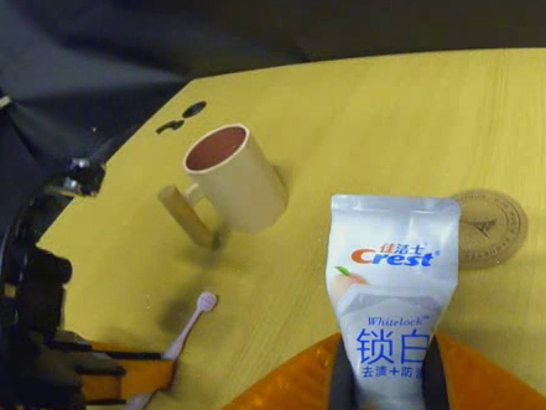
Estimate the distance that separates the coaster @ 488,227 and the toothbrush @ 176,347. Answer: The coaster @ 488,227 and the toothbrush @ 176,347 sit about 31.4 cm from each other.
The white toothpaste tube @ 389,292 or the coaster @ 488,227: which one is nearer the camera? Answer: Of the white toothpaste tube @ 389,292 and the coaster @ 488,227, the shallower in depth is the white toothpaste tube.
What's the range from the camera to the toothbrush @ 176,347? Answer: The toothbrush @ 176,347 sits 35.8 cm from the camera.
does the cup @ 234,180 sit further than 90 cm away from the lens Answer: Nope
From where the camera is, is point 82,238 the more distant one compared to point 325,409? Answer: Yep
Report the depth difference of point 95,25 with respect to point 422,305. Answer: Subtracting the depth of point 422,305 from that of point 95,25 gives 62.7 cm.
